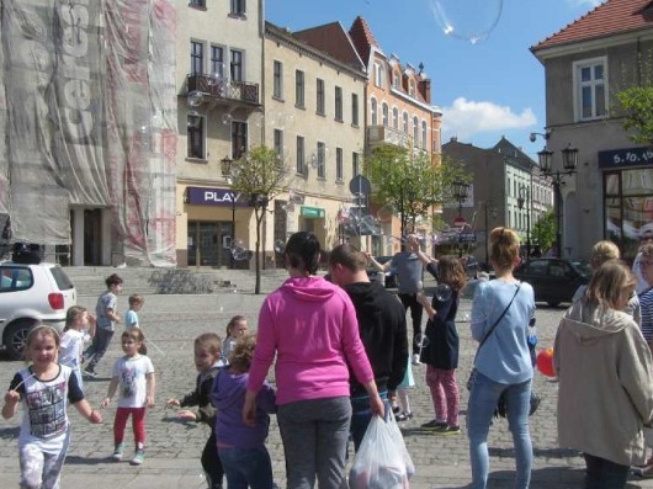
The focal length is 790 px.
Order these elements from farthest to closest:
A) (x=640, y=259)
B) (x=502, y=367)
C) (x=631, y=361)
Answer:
1. (x=640, y=259)
2. (x=502, y=367)
3. (x=631, y=361)

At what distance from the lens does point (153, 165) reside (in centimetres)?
3606

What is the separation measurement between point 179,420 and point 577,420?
5.01 meters

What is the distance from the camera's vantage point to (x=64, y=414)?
479cm

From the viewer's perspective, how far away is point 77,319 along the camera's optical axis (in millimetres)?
8069

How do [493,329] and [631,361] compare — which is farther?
[493,329]

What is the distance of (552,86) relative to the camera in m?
30.3

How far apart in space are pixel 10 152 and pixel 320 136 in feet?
65.0

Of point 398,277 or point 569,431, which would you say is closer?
point 569,431

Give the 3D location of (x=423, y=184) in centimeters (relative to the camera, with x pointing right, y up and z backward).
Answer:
(549, 343, -4463)

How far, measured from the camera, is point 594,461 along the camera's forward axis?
13.4 feet

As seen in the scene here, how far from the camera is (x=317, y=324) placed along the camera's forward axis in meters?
4.20

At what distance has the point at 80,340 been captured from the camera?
308 inches

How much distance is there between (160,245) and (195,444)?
29409 millimetres

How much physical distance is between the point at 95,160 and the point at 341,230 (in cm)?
1774

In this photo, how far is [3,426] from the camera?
26.6 ft

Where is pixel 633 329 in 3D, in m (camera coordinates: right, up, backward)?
(1.58, -0.44, -4.02)

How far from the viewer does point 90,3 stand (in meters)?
33.9

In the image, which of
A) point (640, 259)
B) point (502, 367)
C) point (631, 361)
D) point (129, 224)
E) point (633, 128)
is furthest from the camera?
point (129, 224)

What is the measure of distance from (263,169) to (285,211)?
10460 millimetres

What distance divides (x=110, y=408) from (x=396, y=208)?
38.8 meters

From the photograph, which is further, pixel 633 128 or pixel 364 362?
pixel 633 128

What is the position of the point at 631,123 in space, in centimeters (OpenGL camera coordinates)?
(934, 370, -2385)
